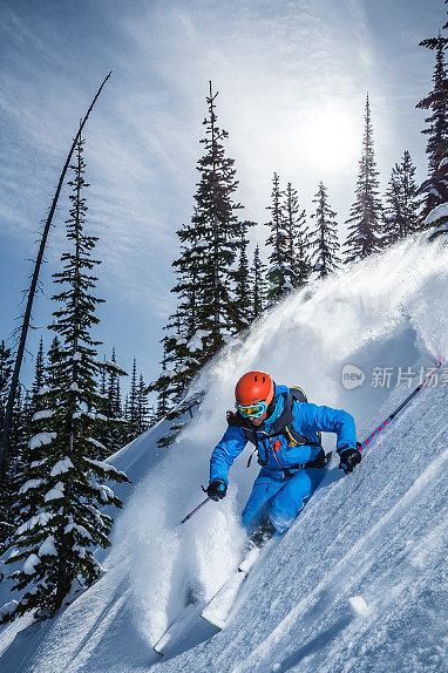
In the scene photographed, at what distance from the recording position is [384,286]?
853 centimetres

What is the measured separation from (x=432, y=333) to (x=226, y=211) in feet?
54.3

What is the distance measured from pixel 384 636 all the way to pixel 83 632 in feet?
18.7

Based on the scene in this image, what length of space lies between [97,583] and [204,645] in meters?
6.59

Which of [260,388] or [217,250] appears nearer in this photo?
[260,388]

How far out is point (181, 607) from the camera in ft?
16.4

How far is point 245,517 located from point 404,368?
10.6ft

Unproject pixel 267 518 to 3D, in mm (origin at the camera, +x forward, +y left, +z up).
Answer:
(5063, -527, -2199)

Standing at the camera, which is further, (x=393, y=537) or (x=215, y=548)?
(x=215, y=548)

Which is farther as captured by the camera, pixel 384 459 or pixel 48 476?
pixel 48 476

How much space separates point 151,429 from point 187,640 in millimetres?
22663

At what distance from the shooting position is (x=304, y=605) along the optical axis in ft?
10.3

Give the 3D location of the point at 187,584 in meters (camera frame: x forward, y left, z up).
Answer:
(5.23, 0.47, -3.14)

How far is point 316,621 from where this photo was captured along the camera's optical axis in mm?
2858

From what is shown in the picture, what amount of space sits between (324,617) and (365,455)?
2.22 meters

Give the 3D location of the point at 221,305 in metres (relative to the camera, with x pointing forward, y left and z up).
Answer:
(19.51, 0.15, 1.31)

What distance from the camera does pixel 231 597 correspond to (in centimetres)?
410

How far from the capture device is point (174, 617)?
4918 mm

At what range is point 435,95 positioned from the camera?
2291 cm

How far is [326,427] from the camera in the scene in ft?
16.4

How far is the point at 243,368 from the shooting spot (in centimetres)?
1044

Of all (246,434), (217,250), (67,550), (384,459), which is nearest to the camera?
(384,459)

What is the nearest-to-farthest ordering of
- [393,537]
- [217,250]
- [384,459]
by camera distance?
1. [393,537]
2. [384,459]
3. [217,250]
